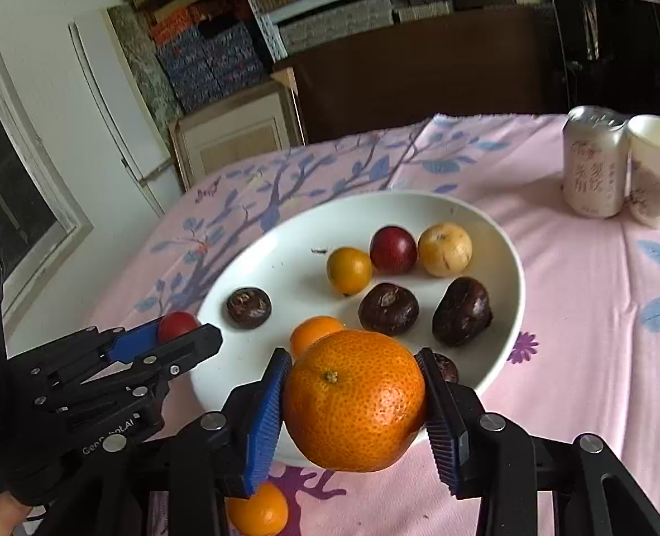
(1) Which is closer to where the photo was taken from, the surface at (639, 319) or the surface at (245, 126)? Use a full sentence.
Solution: Between the surface at (639, 319) and the surface at (245, 126), the lens is nearest to the surface at (639, 319).
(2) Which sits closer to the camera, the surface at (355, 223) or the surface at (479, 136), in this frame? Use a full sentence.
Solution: In the depth comparison of the surface at (355, 223) and the surface at (479, 136), the closer one is the surface at (355, 223).
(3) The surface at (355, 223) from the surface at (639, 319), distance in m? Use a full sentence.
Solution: Measured point to point, the surface at (355, 223) and the surface at (639, 319) are 0.265m apart.
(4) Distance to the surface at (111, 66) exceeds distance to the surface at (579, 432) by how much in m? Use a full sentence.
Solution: The depth gap between the surface at (579, 432) and the farther surface at (111, 66) is 0.906m.
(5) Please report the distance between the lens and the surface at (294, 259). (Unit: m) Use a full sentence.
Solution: The surface at (294, 259) sits 0.340m from the camera.
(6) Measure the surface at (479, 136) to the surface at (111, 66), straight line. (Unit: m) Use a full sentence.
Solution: The straight-line distance between the surface at (479, 136) and the surface at (111, 66) is 1.458m.
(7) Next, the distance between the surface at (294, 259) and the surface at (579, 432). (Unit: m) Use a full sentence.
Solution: The Euclidean distance from the surface at (294, 259) to the surface at (579, 432) measures 0.285m.
